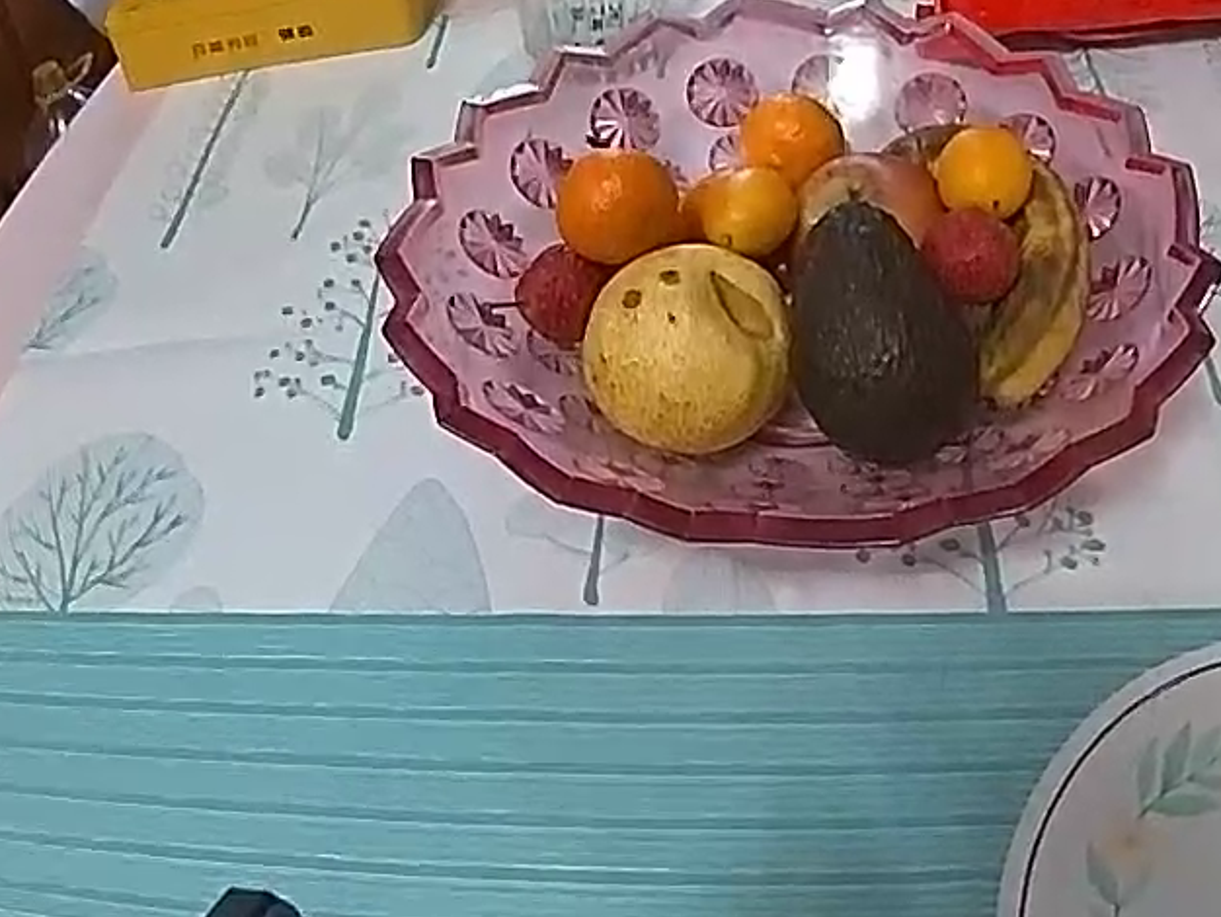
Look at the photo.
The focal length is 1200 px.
Which way, right or left in the image, would the yellow pear-like fruit near (691, 334) be shoved if the banana were pushed straight into it?
[A] right
[B] left

B

If someone named the wrong side of the banana for the yellow pear-like fruit near (691, 334) from the camera's view, which side would a correction say: left or right?
[A] right
[B] left

B

To retreat from the dark avocado, should a gripper at the image's centre head left or right in the picture?
[A] left
[B] right

A

